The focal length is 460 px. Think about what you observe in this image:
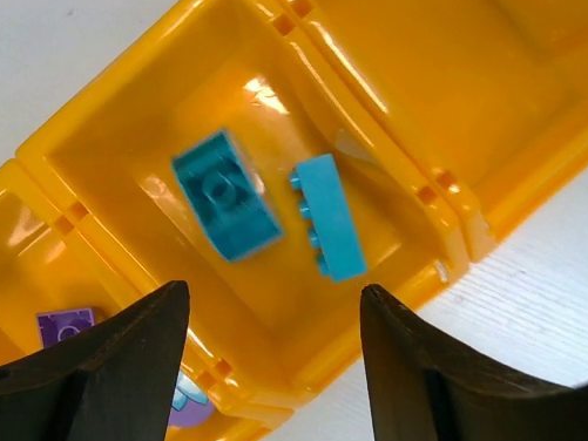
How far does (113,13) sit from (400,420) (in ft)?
0.839

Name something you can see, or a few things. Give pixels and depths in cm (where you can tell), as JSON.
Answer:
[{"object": "glossy orange tray", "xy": [410, 176], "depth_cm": 18.7}, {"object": "purple brick", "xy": [66, 327]}]

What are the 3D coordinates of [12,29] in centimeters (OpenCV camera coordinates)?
(-15.7, -10.6, 25.5)

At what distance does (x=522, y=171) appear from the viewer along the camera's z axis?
23.3cm

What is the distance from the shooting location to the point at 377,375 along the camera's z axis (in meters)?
0.118

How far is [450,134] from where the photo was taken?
0.261 metres

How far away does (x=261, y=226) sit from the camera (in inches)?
8.84

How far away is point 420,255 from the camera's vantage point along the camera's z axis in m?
0.234

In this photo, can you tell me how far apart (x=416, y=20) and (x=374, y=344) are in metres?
0.202

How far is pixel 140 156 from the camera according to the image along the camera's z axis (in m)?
0.256

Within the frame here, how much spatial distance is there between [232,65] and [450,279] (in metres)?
0.161

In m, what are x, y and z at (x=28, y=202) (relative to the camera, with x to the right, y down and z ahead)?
(-0.108, -0.007, 0.185)

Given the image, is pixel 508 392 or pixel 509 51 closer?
pixel 508 392

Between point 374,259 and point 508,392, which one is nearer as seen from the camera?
point 508,392

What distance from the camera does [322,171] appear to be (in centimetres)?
22.8

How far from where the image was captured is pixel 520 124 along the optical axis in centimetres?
26.0

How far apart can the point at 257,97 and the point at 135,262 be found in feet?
0.388

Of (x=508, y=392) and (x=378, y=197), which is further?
(x=378, y=197)
